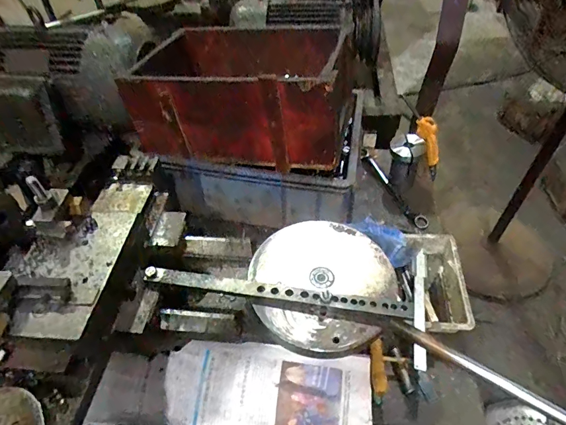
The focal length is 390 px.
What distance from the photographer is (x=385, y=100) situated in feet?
3.642

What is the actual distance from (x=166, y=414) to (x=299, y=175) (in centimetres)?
40.4

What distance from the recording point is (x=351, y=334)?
45.2cm

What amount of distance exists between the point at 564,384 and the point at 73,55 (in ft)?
5.225

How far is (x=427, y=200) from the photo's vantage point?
790 millimetres

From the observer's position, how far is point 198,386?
20.68 inches

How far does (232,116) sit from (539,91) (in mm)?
2186

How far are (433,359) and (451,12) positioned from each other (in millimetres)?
597

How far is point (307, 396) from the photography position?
51.2cm

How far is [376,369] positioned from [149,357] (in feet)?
1.035

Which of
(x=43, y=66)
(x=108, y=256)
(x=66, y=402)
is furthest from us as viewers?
(x=43, y=66)

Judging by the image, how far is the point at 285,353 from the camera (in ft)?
1.773

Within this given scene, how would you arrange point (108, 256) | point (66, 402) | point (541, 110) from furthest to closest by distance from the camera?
point (541, 110), point (108, 256), point (66, 402)

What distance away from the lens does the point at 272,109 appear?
2.091ft

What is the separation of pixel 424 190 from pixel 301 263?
37.1 centimetres

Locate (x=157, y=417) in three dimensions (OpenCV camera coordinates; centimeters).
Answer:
(-17.5, 28.5, 53.7)

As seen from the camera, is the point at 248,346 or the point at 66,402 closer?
the point at 66,402

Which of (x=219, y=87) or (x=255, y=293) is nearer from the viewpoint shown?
(x=255, y=293)

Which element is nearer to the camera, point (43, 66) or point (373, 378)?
point (373, 378)

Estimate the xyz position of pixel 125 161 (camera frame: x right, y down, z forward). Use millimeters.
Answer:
(-253, -81, 620)

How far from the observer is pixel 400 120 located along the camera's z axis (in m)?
1.040

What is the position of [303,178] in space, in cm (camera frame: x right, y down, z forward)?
(3.4, -5.8, 65.3)

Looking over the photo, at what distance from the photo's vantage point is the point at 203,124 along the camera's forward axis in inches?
26.00
